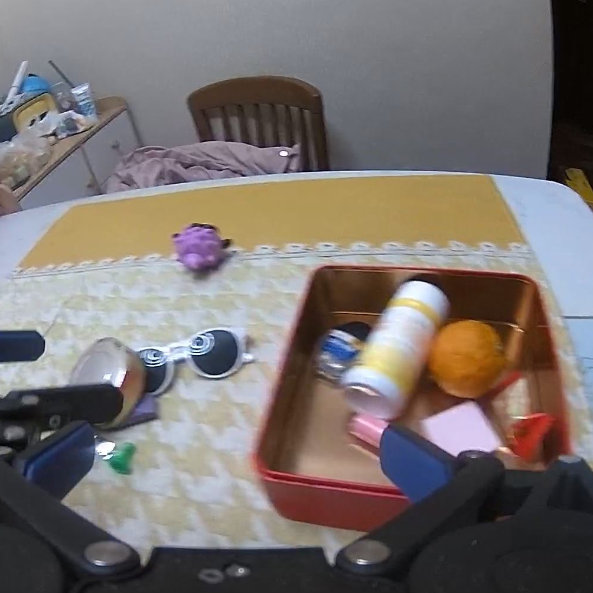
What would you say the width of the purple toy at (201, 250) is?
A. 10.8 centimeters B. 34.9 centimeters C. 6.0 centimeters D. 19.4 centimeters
C
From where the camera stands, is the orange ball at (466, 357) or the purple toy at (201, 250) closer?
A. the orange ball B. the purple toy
A
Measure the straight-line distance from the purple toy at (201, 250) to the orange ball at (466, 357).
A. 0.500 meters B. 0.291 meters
B
